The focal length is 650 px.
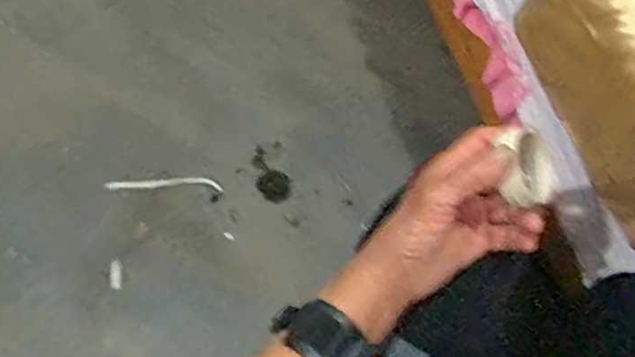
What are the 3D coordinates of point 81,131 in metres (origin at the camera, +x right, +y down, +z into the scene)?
(-0.376, -0.077, 1.071)

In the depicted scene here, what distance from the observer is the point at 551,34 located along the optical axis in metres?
0.585

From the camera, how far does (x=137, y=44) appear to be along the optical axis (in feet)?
3.745

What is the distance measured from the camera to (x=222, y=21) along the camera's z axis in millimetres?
1156

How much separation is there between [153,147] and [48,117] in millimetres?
169

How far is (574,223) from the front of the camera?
67.4 cm

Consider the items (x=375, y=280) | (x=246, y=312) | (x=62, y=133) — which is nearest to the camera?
(x=375, y=280)

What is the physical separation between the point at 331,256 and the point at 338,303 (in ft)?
1.767

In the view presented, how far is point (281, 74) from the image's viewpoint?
1135mm

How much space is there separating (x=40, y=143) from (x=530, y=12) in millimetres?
789

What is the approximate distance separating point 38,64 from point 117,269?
15.01 inches

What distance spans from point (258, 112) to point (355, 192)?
9.18 inches

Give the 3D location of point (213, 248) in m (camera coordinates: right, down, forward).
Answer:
(-0.154, 0.103, 0.992)

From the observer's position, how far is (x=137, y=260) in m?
0.989

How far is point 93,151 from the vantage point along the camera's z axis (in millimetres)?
1060

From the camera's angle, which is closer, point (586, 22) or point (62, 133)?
point (586, 22)

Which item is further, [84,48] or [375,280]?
[84,48]

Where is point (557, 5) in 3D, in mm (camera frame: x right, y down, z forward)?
(221, -159, 570)

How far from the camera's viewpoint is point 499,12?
722 millimetres

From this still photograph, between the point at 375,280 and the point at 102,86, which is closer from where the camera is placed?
the point at 375,280

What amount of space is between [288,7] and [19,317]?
0.645m

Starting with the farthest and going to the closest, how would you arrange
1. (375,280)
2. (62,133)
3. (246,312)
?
(62,133) → (246,312) → (375,280)

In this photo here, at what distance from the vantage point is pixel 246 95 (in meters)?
1.130
